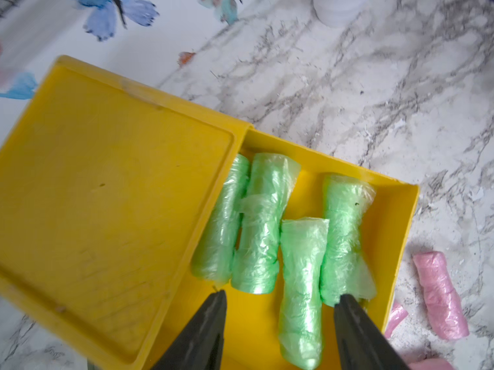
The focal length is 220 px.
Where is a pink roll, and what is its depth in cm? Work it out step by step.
Pixel: (445, 316)
Endpoints: (424, 300), (455, 291)
Span in the image = √((455 − 424)² + (300 − 291)²) = 32 px
Actual span ≈ 4.5 cm
Depth = focal length × actual span / span in the image = 220 × 4.5 / 32 = 30.9 cm
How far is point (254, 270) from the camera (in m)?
0.17
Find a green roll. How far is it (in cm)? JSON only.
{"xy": [276, 170], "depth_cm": 18.1}
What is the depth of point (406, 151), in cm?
36.3
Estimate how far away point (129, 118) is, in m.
0.17
